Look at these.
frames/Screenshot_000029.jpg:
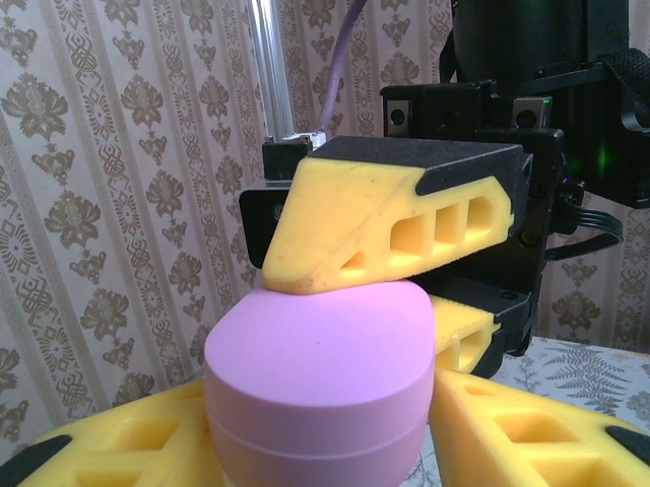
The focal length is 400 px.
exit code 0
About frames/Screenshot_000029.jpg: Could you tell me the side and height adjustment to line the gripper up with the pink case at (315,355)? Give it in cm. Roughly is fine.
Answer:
Left by 0 centimetres and up by 3 centimetres.
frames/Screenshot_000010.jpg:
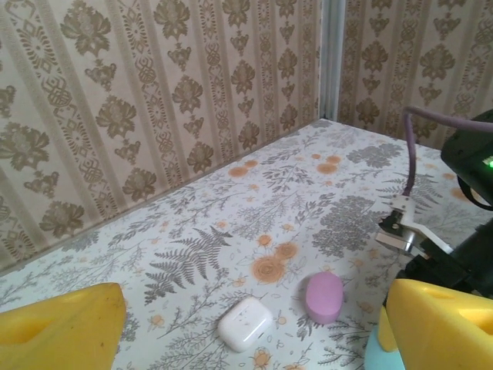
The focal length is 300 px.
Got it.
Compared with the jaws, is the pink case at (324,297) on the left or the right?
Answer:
Right.
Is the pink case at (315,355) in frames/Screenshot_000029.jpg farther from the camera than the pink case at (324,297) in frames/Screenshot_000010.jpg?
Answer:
No.
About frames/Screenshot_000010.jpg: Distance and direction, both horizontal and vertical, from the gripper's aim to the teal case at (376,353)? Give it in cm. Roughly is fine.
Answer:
Right by 12 centimetres and down by 19 centimetres.
